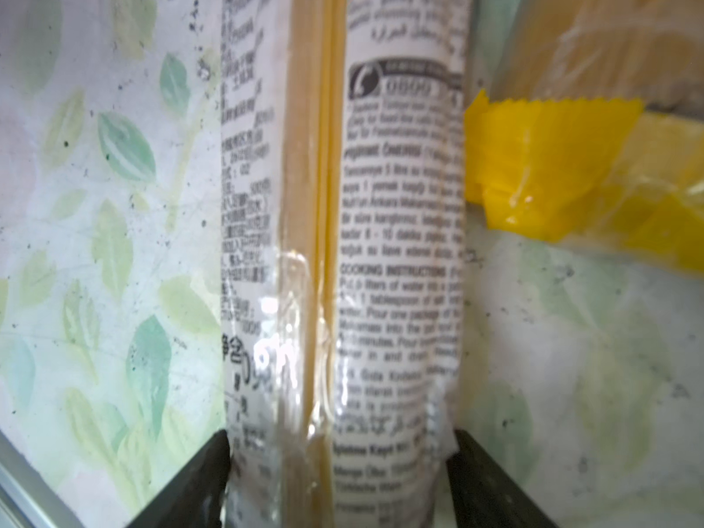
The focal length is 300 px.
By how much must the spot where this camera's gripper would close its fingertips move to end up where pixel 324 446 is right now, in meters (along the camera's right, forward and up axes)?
(-0.001, -0.030, 0.018)

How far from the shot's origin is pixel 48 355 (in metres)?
0.132

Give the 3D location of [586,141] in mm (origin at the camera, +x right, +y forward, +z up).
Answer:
(48, 64, 23)

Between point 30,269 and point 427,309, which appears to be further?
point 30,269

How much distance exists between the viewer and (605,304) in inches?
3.47

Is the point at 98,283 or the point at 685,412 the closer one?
the point at 685,412

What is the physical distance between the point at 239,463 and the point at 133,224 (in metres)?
0.102

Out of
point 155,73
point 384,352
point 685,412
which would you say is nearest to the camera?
point 384,352

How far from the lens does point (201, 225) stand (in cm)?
11.4

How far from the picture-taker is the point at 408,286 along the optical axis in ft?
0.200

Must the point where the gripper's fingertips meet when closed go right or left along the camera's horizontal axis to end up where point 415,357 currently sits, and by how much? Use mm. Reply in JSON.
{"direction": "right", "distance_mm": 18}

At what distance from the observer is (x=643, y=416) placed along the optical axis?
0.283ft

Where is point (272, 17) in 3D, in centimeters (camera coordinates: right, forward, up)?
(-1.8, 6.9, 5.2)

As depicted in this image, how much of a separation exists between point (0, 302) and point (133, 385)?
87 mm

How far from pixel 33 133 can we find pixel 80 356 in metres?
0.097

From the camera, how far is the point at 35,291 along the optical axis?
0.133 meters

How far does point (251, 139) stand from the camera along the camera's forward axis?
71 mm

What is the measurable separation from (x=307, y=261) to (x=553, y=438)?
0.299 ft

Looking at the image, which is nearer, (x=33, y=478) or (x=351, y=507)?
(x=351, y=507)

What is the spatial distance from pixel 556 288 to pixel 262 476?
0.311ft

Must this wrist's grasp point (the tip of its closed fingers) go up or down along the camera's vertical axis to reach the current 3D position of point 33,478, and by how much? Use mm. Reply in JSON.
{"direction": "down", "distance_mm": 45}

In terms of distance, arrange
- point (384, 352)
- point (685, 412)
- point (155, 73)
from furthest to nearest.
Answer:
point (155, 73), point (685, 412), point (384, 352)

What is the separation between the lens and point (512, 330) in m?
0.093

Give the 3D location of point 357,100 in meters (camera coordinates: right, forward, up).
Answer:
(0.001, 0.063, 0.031)

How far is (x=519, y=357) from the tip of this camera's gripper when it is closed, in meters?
0.063

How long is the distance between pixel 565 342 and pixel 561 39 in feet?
0.239

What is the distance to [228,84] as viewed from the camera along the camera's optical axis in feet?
0.258
